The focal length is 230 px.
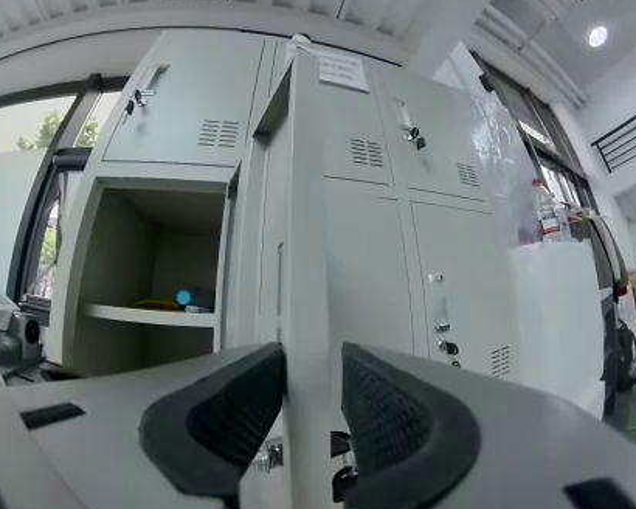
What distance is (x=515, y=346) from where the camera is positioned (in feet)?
1.421

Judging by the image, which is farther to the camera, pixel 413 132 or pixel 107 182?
pixel 413 132

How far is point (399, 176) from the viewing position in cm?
44.6

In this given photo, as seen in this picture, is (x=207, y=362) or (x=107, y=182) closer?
(x=207, y=362)

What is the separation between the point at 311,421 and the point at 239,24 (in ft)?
5.687

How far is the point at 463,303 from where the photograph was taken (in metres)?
0.415

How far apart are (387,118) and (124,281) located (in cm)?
72.1

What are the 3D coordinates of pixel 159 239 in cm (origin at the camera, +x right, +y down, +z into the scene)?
(-50.6, -3.8, 65.8)

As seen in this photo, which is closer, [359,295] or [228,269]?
[228,269]

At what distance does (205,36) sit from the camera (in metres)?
0.415

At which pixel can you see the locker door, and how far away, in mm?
[309,193], 118 mm

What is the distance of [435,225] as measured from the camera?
0.439 meters

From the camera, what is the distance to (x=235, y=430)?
0.073 metres

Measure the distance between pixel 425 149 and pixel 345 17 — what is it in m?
1.445

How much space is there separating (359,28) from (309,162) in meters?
1.796

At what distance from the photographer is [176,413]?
5.1 centimetres

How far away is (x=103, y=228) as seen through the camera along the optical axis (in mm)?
336

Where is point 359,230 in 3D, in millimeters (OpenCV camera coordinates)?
(70, -40, 391)
